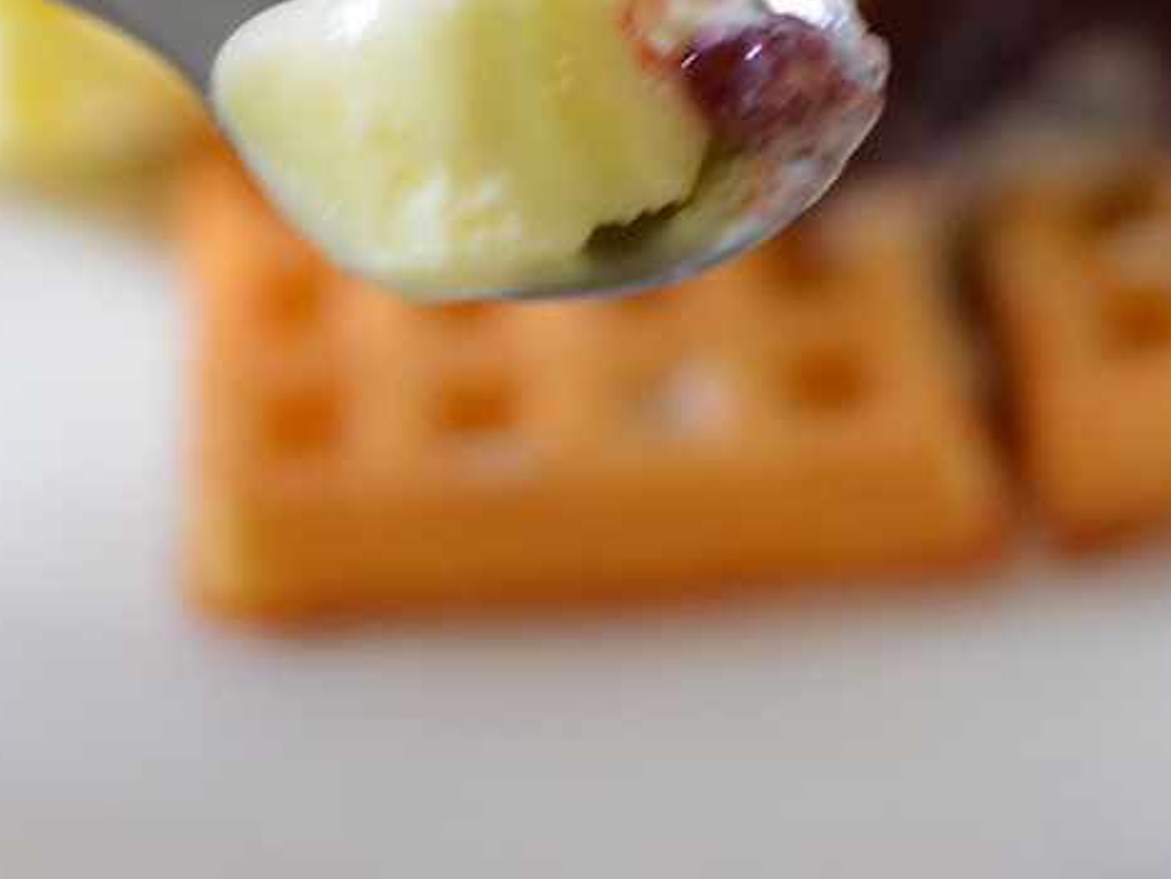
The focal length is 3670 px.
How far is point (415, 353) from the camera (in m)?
0.247
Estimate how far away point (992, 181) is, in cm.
25.7
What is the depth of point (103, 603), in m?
0.238
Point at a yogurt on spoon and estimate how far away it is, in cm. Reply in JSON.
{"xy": [553, 101], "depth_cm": 20.1}
